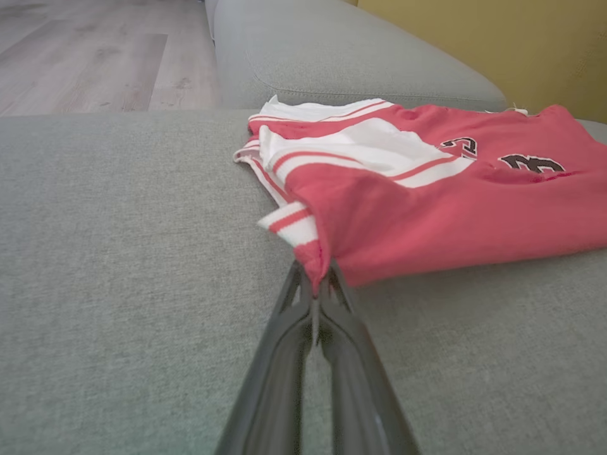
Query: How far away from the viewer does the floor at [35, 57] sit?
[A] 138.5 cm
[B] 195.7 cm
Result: [A] 138.5 cm
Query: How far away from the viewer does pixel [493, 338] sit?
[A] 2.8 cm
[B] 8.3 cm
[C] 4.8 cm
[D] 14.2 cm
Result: [D] 14.2 cm
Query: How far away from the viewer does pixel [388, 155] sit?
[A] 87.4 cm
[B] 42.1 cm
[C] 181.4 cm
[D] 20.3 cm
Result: [D] 20.3 cm
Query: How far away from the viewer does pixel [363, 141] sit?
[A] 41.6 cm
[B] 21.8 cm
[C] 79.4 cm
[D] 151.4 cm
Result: [B] 21.8 cm
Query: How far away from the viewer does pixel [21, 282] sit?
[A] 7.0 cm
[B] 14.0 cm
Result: [B] 14.0 cm
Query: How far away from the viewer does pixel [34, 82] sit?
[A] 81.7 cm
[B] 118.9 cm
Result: [B] 118.9 cm
